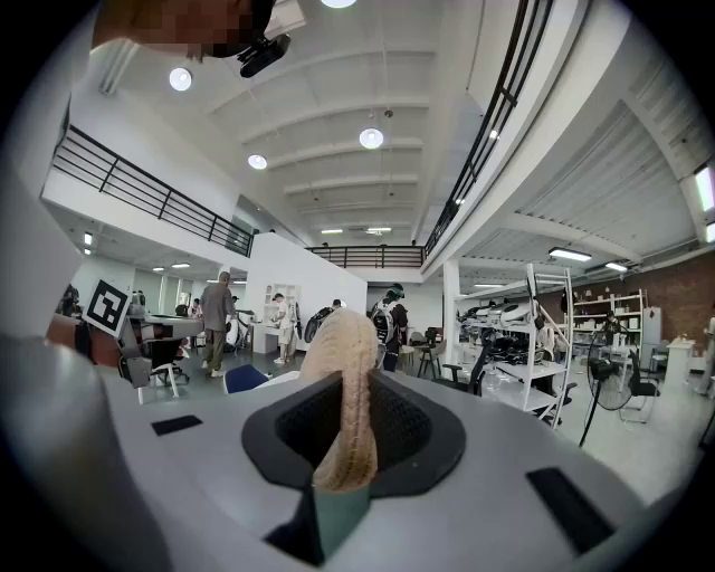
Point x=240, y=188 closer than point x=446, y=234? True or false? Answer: False
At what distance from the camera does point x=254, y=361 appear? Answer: ~325cm
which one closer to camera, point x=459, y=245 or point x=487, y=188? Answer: Point x=487, y=188
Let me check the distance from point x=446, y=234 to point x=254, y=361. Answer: ~475cm
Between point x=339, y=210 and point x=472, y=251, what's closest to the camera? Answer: Point x=472, y=251
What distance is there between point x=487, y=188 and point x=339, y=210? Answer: ~716cm
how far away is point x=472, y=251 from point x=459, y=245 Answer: ~113cm
